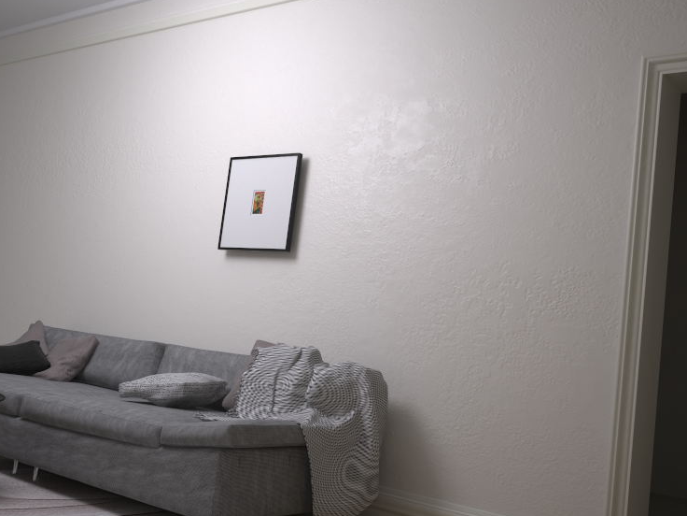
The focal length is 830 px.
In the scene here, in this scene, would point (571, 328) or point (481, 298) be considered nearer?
point (571, 328)

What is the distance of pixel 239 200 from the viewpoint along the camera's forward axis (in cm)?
502

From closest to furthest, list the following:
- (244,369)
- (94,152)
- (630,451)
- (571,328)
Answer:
(630,451) → (571,328) → (244,369) → (94,152)

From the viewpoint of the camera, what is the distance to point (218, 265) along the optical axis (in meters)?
5.14

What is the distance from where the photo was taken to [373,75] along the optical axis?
15.1 ft

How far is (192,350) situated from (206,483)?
1.54m

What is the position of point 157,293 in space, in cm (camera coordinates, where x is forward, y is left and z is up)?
(547, 122, -24)

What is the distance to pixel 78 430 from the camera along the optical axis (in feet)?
12.6

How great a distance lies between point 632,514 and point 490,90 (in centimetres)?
208

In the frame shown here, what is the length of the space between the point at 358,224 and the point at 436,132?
655 millimetres

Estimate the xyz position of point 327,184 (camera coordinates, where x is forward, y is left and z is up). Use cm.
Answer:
(468, 9, 41)

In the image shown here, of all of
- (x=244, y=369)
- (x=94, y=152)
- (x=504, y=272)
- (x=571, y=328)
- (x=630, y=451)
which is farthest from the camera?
(x=94, y=152)

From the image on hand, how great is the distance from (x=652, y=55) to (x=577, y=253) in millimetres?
922

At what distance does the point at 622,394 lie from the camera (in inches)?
135

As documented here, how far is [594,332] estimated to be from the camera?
3.58 metres

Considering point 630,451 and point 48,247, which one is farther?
point 48,247

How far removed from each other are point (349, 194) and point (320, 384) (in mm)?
1182

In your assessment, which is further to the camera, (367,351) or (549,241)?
(367,351)

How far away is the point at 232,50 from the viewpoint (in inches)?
212

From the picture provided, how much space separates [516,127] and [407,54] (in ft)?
2.76

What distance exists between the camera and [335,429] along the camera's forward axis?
372cm

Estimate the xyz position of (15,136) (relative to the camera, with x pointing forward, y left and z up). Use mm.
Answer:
(6927, 2714, 1008)

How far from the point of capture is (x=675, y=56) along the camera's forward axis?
352 cm
